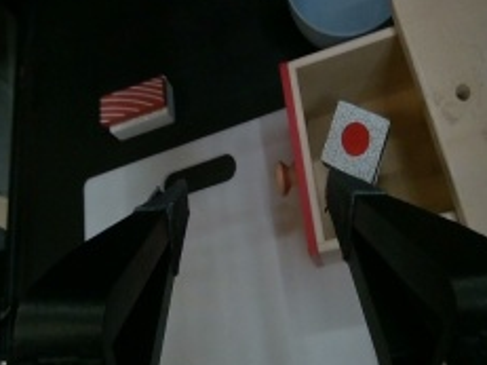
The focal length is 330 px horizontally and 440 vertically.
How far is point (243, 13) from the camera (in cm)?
41.5
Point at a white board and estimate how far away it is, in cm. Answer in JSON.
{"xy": [203, 296], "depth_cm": 33.5}
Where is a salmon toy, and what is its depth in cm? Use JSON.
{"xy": [135, 102], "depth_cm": 38.6}
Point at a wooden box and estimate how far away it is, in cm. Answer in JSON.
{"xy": [460, 51], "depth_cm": 23.0}
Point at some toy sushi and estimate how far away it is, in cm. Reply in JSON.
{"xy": [353, 136], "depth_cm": 25.0}
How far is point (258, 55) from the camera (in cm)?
39.4
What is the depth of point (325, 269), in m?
0.32
